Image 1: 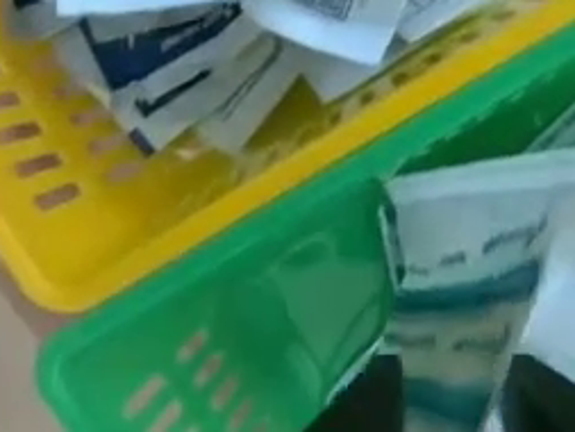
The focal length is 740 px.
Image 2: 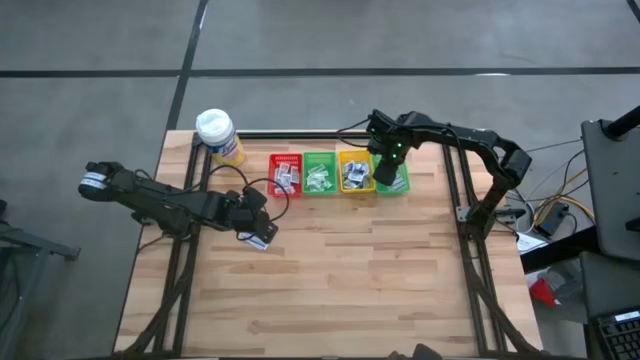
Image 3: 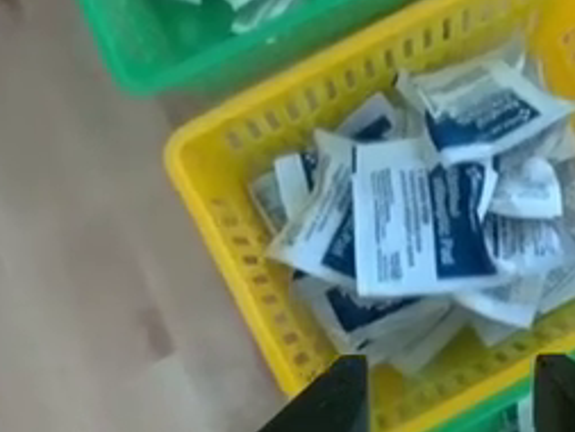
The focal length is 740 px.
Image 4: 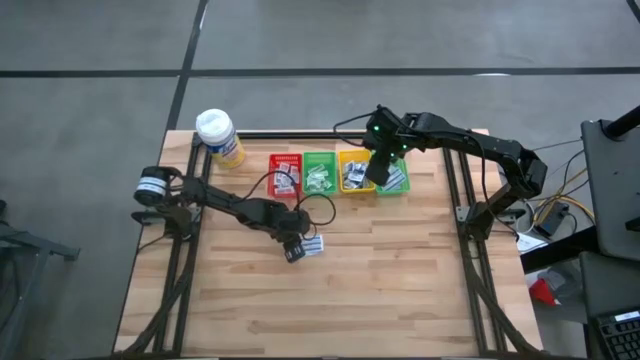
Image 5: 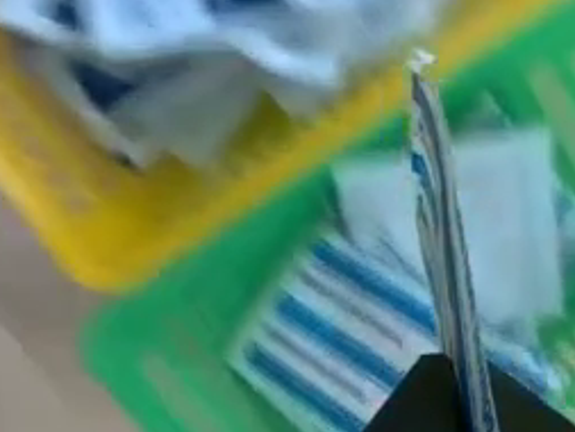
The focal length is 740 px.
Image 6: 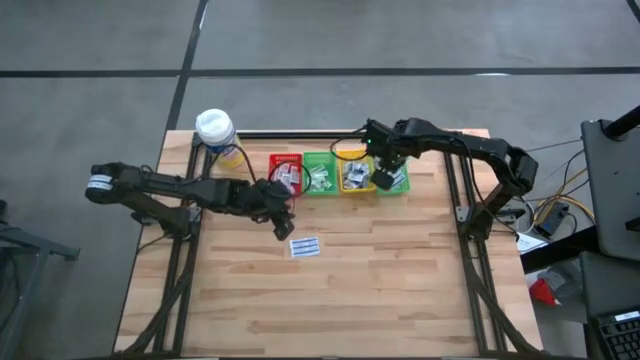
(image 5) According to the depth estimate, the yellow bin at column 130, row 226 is 19.0 cm from the camera.
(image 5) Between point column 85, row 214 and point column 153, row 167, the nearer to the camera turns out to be point column 85, row 214.
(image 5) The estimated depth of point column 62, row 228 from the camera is 16.9 cm.
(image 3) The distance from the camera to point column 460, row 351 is 24.3 cm.
